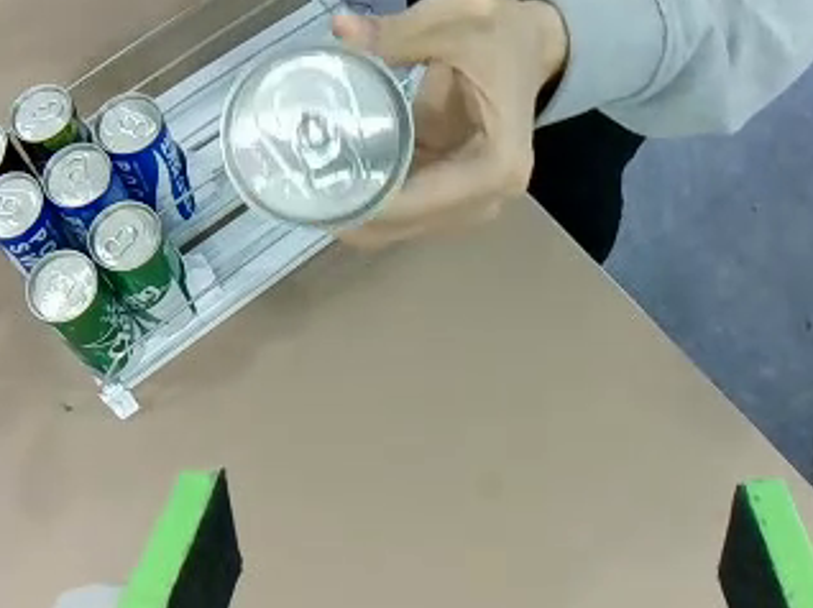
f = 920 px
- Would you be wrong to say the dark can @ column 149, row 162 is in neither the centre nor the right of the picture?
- No
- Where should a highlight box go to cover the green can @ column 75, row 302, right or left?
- Left
